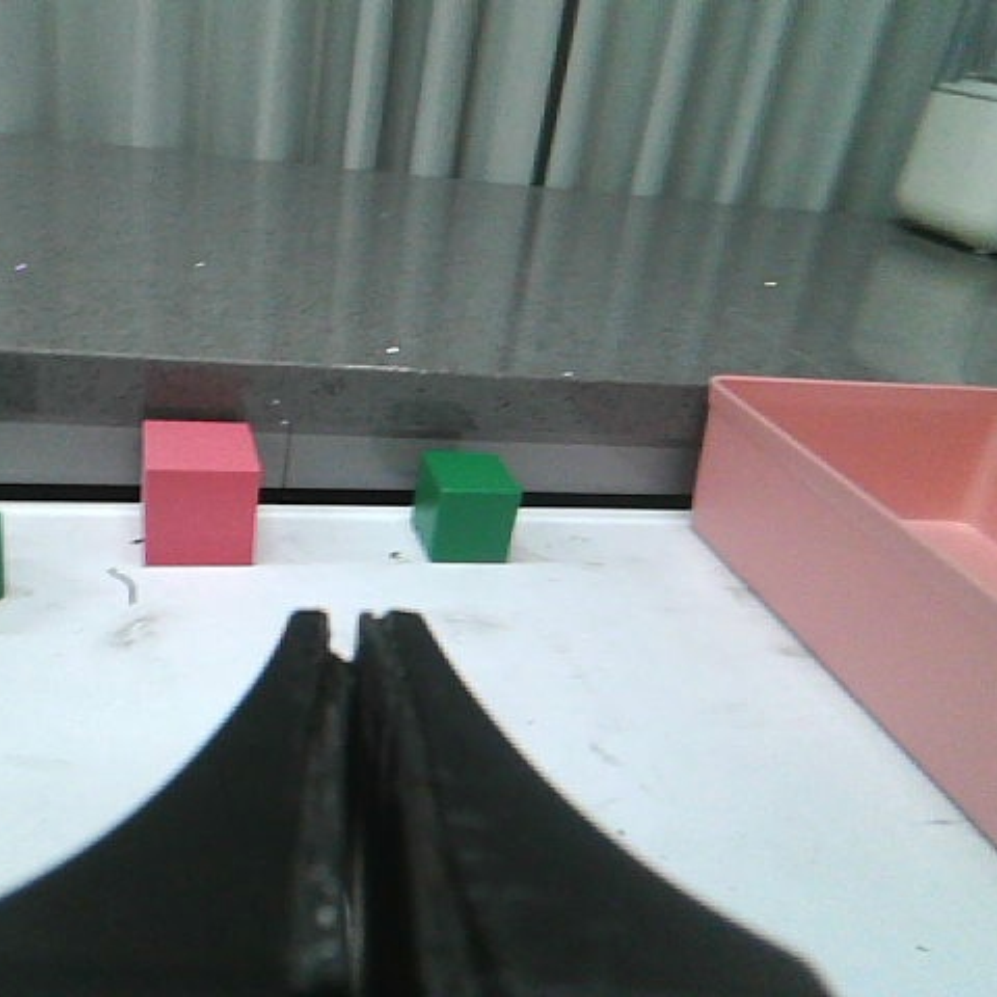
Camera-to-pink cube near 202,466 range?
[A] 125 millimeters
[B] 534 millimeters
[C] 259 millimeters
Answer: B
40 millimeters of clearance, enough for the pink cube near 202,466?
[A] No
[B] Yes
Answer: A
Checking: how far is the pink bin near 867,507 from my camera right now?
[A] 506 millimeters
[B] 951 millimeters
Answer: A
